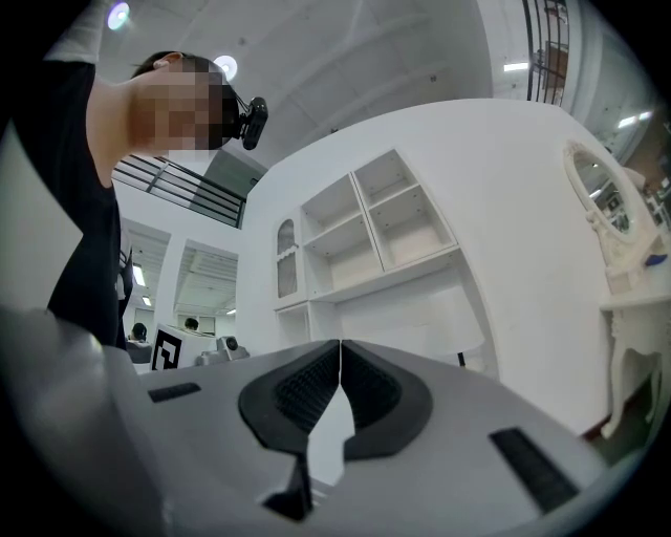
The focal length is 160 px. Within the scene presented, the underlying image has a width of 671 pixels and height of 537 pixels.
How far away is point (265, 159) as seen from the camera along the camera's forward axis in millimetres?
3170

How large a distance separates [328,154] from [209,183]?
7.990ft

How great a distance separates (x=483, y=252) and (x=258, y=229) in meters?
2.176

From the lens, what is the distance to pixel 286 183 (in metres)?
1.761

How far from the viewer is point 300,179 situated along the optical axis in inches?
62.25

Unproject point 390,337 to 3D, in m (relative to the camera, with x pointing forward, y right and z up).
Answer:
(0.730, 0.244, -0.362)

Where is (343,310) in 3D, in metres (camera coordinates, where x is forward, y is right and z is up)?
(0.895, 0.012, -0.269)

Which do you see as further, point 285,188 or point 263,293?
point 285,188

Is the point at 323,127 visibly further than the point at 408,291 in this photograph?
Yes

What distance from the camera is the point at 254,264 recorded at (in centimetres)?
170.1

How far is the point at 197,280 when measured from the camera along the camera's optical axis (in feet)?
7.878

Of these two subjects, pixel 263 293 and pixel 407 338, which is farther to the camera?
pixel 263 293

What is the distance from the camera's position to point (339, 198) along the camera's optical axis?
968 mm

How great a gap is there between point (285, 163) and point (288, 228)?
66.11 inches

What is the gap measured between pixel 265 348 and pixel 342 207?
1.319 metres

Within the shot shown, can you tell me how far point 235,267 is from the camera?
235.5 cm

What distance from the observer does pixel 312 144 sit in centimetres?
171.5
